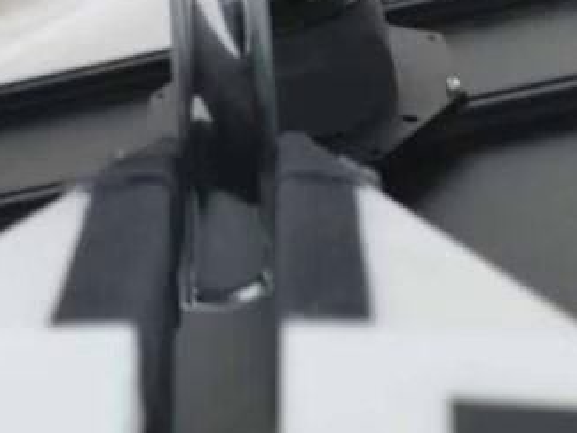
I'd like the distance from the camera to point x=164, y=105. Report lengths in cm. ~75.2cm.
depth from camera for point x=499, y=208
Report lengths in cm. ~63.0cm.
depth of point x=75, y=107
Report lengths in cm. ~84.8cm.
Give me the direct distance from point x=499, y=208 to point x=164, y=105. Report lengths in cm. ~24.3cm.
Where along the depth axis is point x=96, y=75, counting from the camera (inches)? ~33.7in.
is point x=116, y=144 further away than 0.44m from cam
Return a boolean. True
